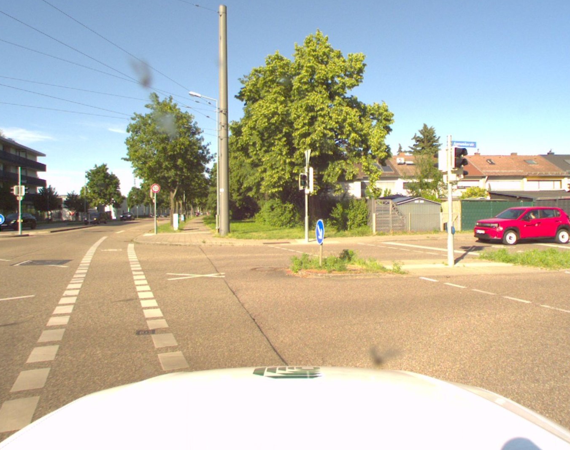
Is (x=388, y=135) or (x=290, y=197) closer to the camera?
(x=388, y=135)

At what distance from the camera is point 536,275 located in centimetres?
946

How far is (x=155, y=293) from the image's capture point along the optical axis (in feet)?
25.2

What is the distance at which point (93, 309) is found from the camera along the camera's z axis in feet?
21.1

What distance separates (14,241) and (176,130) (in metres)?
17.5

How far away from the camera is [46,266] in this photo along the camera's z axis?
1114 centimetres

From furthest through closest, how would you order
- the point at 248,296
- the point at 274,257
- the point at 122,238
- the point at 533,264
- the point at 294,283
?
the point at 122,238 > the point at 274,257 > the point at 533,264 > the point at 294,283 > the point at 248,296

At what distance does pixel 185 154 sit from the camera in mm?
36851

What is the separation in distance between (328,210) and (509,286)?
64.3 ft

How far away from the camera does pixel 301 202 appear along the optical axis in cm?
3145

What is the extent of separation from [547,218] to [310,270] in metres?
12.9

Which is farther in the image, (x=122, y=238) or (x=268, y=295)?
(x=122, y=238)

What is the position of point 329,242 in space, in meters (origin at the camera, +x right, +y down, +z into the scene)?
(1.99, 0.75, 18.43)

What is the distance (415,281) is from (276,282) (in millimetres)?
2904

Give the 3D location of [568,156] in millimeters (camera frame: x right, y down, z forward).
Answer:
(35847, -8561, 51972)

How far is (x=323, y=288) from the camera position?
25.8ft

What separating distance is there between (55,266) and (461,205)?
784 inches

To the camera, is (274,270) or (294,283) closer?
(294,283)

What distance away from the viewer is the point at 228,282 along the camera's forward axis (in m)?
8.79

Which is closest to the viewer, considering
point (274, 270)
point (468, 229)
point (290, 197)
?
point (274, 270)

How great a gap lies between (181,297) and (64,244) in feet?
50.4

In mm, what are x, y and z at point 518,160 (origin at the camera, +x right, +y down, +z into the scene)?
(28917, -7965, 50864)

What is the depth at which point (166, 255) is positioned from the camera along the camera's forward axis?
45.6 feet
